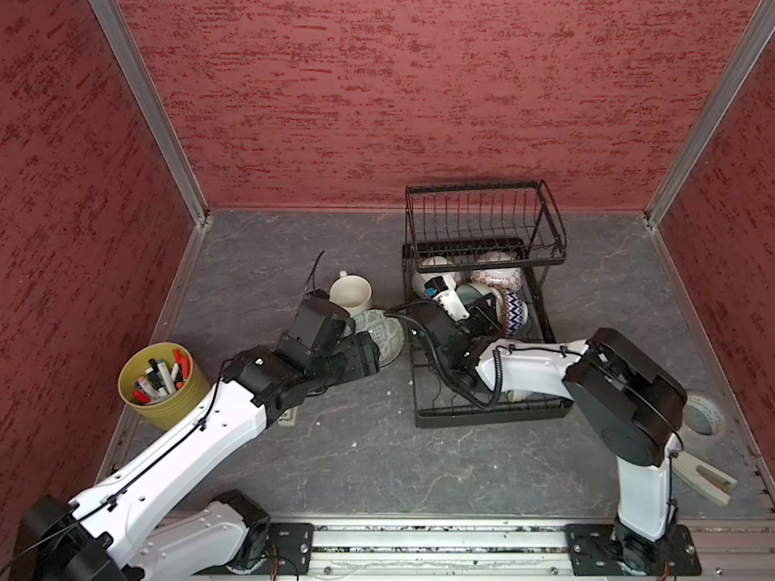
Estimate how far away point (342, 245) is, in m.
1.169
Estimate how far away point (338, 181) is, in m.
1.191
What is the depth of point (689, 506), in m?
0.799
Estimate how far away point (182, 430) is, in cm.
48.1
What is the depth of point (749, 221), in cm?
94.4
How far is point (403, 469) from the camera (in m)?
0.835
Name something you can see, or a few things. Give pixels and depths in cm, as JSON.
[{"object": "blue triangle pattern bowl", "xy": [505, 279], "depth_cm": 102.6}, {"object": "grey tape roll", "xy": [697, 413], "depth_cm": 90.3}, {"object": "white ceramic mug", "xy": [352, 292], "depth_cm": 99.9}, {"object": "black wire dish rack", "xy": [473, 225], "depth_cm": 94.0}]
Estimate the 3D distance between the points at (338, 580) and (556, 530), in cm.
35.9
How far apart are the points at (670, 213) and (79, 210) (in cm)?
130.5
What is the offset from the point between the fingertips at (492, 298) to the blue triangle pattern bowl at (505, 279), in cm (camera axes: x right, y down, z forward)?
4.5, -3.1, 10.0
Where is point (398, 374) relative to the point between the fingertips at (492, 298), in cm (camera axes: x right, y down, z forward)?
-18.3, 15.5, 2.8
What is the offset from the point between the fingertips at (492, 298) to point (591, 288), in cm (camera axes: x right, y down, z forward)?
25.7, -0.7, 16.8
